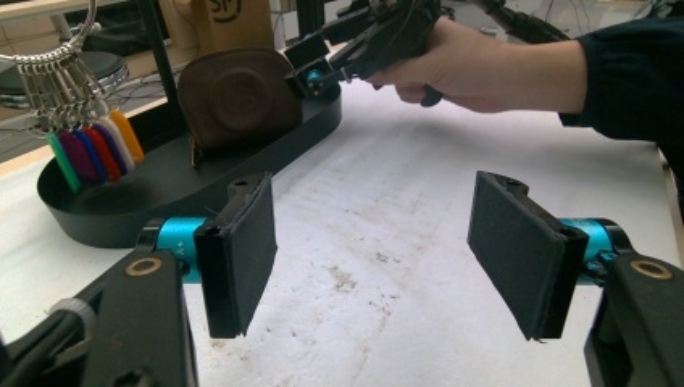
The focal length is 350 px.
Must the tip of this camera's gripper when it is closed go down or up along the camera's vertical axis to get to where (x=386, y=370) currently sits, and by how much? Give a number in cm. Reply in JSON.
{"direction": "down", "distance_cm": 7.9}

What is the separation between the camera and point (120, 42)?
2245 millimetres

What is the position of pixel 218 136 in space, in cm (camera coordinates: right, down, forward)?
(-11.3, -5.2, 32.0)

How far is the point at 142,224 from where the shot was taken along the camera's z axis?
231 mm

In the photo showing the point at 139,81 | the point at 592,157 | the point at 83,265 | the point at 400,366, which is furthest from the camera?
the point at 139,81

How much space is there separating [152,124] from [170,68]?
60 millimetres

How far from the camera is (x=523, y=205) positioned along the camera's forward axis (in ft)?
0.28

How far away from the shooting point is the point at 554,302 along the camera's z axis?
75 millimetres

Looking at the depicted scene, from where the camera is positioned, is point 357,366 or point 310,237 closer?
point 357,366

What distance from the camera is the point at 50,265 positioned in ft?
0.75

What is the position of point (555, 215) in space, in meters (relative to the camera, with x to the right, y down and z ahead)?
(0.157, 0.016, 0.256)

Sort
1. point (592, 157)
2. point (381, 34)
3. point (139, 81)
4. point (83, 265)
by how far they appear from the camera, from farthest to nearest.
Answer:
point (139, 81)
point (592, 157)
point (381, 34)
point (83, 265)

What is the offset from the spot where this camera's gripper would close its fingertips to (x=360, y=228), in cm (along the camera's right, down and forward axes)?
(0.3, 1.7, 13.7)

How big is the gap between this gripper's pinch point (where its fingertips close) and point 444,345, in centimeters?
10.7

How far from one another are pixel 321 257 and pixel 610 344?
174 mm

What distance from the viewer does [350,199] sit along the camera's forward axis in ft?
0.91

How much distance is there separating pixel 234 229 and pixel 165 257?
1.5cm

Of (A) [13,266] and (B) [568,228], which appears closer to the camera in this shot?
(B) [568,228]

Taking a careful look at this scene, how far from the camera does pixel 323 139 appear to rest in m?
0.35

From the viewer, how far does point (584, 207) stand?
0.26 metres

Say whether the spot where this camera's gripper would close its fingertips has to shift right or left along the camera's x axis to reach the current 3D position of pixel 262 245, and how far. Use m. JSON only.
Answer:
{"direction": "left", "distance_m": 0.031}

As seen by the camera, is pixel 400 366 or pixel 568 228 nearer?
pixel 568 228

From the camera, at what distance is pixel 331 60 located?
0.29m

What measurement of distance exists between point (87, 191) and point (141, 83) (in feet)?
7.91

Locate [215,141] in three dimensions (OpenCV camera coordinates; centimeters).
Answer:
(-11.6, -4.8, 32.1)

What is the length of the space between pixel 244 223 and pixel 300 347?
0.402ft

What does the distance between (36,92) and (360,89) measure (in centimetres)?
32.7
